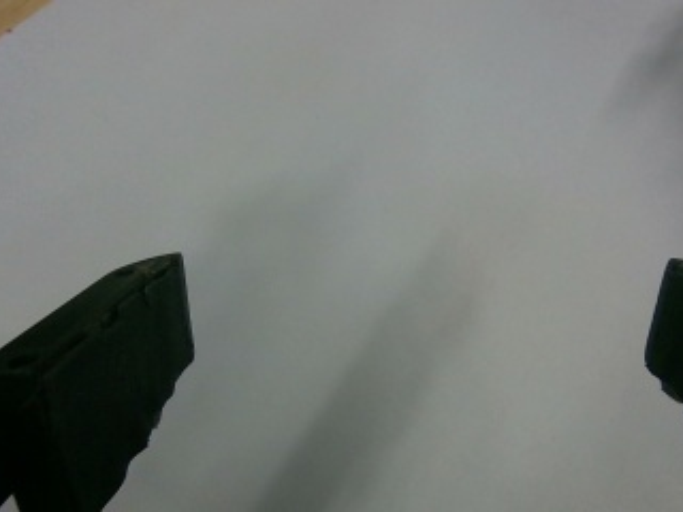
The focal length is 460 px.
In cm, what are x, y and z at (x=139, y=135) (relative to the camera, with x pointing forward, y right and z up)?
(24.7, -10.4, 6.2)

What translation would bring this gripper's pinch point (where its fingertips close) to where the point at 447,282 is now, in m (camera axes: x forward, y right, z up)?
(0.105, 0.032, -0.005)

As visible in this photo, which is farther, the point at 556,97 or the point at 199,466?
the point at 556,97

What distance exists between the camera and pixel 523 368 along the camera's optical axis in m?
0.20

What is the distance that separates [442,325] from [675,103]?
20.4cm

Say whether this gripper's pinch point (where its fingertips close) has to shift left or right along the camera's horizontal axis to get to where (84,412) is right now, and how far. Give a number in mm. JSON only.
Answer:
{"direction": "left", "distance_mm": 52}

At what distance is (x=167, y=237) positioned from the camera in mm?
225

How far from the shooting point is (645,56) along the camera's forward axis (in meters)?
0.28

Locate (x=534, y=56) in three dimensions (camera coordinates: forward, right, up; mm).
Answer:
(273, 118, 122)

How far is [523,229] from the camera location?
0.23 meters

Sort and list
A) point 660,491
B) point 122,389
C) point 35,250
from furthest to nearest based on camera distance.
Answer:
point 35,250, point 660,491, point 122,389

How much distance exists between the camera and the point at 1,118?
9.85 inches

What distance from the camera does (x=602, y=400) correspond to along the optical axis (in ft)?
0.65

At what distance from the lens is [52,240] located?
225mm

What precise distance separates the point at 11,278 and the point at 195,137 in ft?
0.35

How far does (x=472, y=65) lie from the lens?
0.884ft

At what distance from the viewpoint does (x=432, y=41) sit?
0.28m

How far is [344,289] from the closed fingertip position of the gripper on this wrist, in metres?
0.11

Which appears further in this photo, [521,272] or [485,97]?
[485,97]

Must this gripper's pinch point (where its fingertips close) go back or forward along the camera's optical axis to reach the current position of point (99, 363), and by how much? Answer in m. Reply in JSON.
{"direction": "back", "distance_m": 0.046}

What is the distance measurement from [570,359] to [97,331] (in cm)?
19.9

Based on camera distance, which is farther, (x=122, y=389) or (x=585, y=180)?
(x=585, y=180)

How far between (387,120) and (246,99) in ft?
0.26

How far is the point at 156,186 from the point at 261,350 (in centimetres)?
9.9

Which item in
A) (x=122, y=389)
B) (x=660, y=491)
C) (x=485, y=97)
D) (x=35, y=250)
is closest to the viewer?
(x=122, y=389)

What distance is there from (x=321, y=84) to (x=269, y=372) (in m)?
0.16

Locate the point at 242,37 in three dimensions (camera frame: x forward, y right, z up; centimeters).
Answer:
(27.4, -5.7, 12.7)
